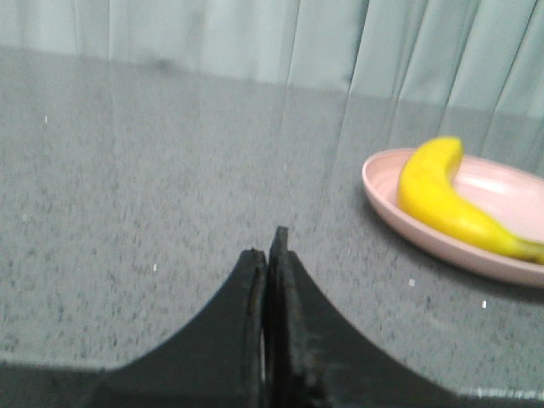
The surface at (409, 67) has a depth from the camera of 30.2 inches.
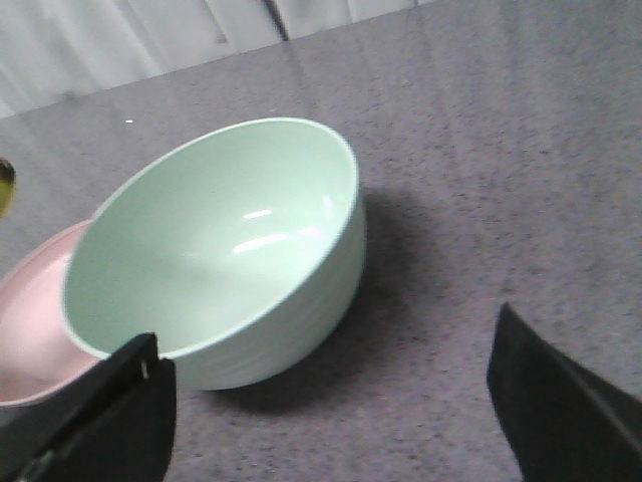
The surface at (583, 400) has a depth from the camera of 3.1 inches.
